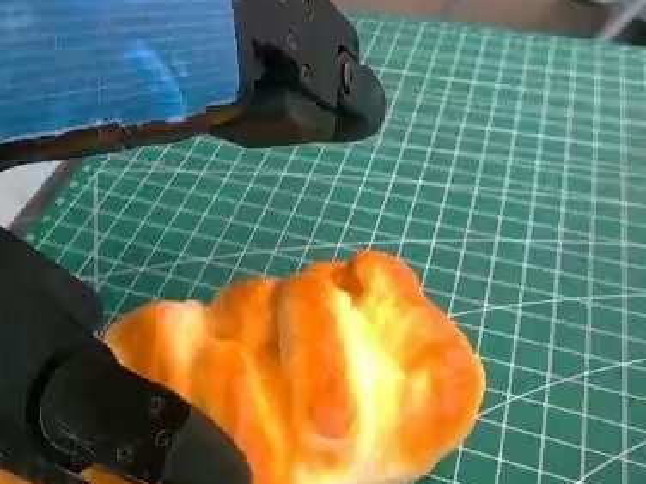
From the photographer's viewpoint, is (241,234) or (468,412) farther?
(241,234)

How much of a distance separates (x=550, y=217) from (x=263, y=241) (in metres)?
0.10

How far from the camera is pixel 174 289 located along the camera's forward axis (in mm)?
210

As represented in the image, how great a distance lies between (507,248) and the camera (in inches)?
8.83

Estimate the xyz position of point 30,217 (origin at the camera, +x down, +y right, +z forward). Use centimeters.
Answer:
(-0.9, -10.5, 23.1)

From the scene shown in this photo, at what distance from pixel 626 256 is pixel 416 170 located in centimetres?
7.3

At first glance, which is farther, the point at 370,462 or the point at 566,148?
the point at 566,148

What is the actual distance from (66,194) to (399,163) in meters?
0.12

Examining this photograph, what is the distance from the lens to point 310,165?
252 mm

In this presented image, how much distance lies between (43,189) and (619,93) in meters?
0.23

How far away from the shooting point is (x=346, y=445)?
0.14 metres

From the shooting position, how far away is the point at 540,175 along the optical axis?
0.25 m

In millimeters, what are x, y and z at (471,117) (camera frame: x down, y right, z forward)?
(-49, 58, 273)

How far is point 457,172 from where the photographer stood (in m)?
0.25

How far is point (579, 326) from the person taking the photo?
0.20 metres

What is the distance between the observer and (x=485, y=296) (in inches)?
8.28

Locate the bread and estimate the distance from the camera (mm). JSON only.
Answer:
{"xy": [299, 423], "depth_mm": 138}
